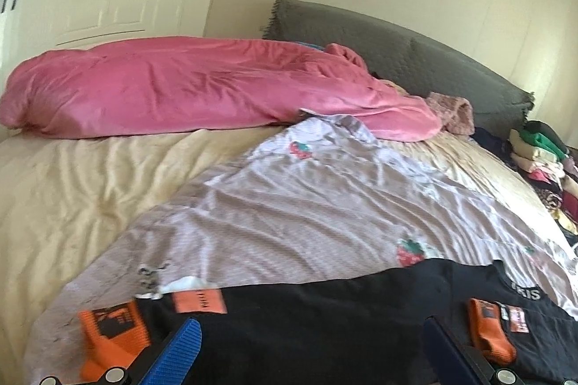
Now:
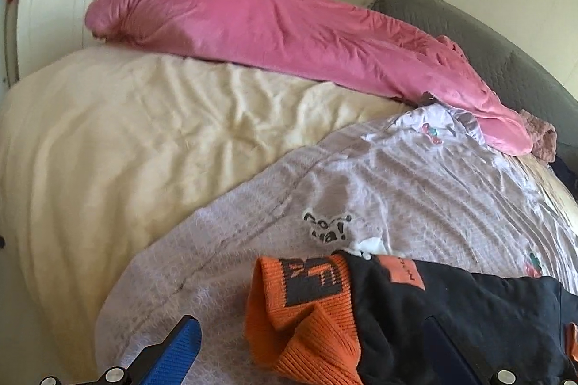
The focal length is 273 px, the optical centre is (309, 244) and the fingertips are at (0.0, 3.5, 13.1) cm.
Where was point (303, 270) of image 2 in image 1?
[106, 315]
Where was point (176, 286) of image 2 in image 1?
[55, 337]
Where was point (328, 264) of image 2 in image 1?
[124, 308]
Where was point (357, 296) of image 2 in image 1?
[149, 328]
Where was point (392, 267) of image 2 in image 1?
[183, 300]
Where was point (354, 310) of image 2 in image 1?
[150, 338]
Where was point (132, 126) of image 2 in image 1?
[32, 222]
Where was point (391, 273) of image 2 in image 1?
[178, 306]
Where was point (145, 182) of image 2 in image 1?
[38, 269]
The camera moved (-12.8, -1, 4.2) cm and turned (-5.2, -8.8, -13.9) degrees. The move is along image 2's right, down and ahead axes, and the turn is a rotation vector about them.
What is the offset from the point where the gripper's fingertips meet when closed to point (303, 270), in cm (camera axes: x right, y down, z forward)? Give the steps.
In image 1: (106, 315)
Lens distortion: too large to triangulate
Depth by eye: about 13.8 cm
Right of the camera = (x - centre x) * depth / focal length = (303 - 309) * 13.8 / 273 = -0.3 cm
Down from the camera = (y - centre y) * depth / focal length = (270 - 244) * 13.8 / 273 = 1.3 cm
From the fingertips = (right, down, depth) - fingertips = (-0.3, 1.3, 13.8) - (0.0, 3.5, 13.1) = (-0.3, -2.2, 0.7) cm
Between the fingers? no
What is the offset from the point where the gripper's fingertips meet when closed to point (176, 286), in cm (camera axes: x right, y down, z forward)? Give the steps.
In image 1: (55, 337)
Lens distortion: too large to triangulate
Depth by eye: about 13.7 cm
Right of the camera: about -7.4 cm
Down from the camera: about 2.3 cm
From the fingertips = (right, down, depth) - fingertips = (-7.4, 2.3, 13.7) - (0.0, 3.5, 13.1) = (-7.4, -1.2, 0.6) cm
Between the fingers? no
